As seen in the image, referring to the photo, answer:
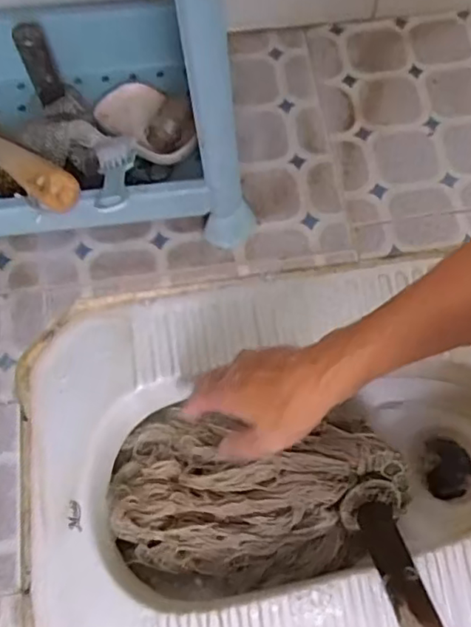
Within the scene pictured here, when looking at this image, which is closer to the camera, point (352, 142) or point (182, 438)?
point (182, 438)

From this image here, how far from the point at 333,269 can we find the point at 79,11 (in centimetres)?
37.8

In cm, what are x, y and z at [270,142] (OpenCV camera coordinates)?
(4.1, -18.1, 67.6)

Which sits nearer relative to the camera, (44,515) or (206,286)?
(44,515)

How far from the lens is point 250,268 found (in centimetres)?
60.3

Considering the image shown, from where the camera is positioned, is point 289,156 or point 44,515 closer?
point 44,515

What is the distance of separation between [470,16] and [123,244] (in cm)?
50.0

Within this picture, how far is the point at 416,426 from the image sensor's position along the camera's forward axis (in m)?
0.64

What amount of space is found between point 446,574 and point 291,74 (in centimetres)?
56.4

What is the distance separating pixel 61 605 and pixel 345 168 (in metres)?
0.50

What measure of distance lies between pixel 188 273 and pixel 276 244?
93 mm

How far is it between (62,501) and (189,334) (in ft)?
0.62

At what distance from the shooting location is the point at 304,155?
662 mm

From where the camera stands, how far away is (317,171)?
65.3cm

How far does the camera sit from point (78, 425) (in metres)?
0.55

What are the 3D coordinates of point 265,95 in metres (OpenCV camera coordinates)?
(0.037, -0.239, 0.707)

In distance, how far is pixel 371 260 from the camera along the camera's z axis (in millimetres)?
598

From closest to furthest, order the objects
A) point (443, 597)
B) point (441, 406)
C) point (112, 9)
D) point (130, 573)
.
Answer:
point (443, 597)
point (130, 573)
point (441, 406)
point (112, 9)

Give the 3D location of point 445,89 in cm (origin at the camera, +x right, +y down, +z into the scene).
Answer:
(23.7, -24.7, 68.5)

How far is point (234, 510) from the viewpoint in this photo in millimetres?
521

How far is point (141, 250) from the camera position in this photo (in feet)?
2.05

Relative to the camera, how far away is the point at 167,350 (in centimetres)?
57.4

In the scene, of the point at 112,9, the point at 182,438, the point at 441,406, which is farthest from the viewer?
the point at 112,9
